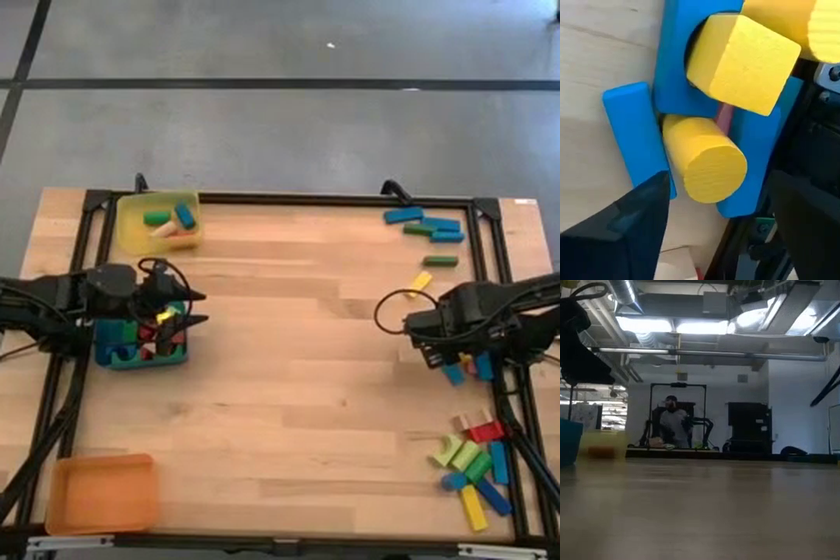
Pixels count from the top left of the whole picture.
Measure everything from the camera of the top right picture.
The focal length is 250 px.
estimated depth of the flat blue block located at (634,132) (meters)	0.15
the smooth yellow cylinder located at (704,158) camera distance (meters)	0.11
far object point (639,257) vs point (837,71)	point (837,71)
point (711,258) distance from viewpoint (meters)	0.23
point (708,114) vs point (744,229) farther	point (744,229)
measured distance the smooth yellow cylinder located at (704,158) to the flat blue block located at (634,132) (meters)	0.05
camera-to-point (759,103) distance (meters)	0.11
